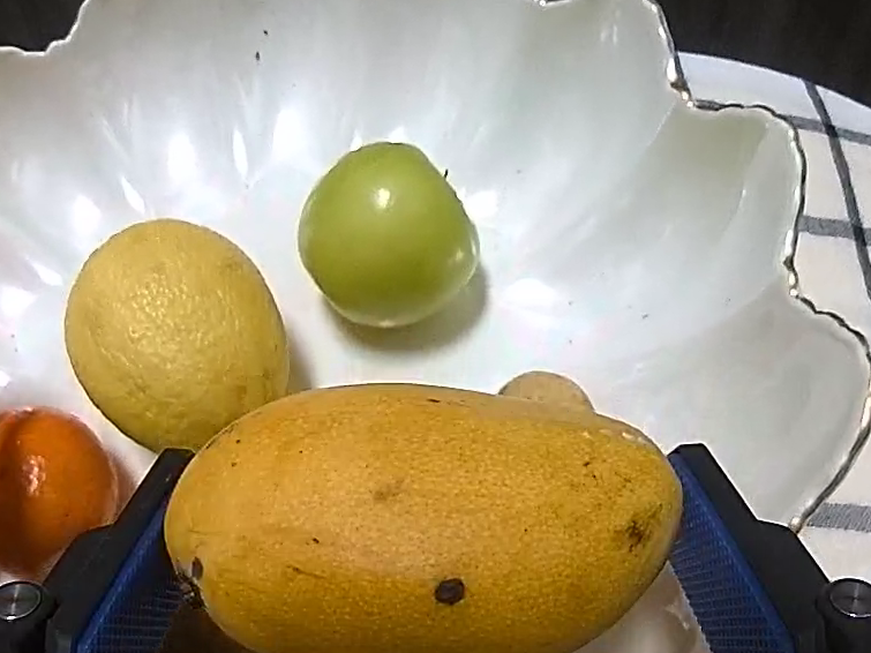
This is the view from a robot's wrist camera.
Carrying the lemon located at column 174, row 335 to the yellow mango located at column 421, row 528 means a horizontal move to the right in the frame.
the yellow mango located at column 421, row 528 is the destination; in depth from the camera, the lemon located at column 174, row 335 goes closer
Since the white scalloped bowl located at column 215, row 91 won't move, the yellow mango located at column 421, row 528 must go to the left in the image to meet it.
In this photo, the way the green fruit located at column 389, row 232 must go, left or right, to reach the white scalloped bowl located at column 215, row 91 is left.
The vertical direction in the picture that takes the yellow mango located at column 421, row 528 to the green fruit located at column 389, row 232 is up.
